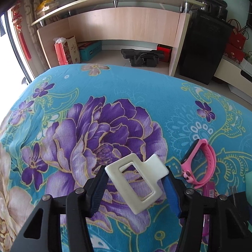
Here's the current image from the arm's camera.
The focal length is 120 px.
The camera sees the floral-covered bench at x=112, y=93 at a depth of 21.4 centimeters.
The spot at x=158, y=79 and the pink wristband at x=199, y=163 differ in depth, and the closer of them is the pink wristband at x=199, y=163.
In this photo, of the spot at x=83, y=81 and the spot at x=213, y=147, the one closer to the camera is the spot at x=213, y=147.
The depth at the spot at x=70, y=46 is 89.7 centimeters.
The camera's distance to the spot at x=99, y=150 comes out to 15.6 centimeters.
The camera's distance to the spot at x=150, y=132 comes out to 16.9 centimeters.
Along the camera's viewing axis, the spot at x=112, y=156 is 15.2 centimeters out.
